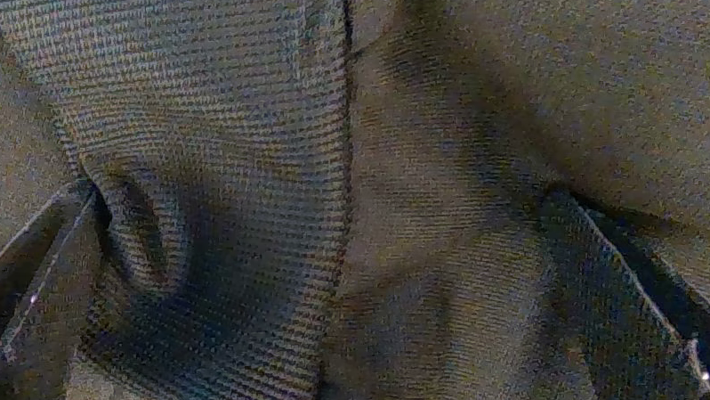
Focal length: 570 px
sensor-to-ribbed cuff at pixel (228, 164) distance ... 102 mm
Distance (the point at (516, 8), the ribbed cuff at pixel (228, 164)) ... 54 mm
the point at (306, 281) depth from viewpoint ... 102 mm
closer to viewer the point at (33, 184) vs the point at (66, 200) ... the point at (66, 200)
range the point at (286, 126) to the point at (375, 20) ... 23 mm
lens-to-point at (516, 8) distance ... 97 mm
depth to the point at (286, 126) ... 101 mm
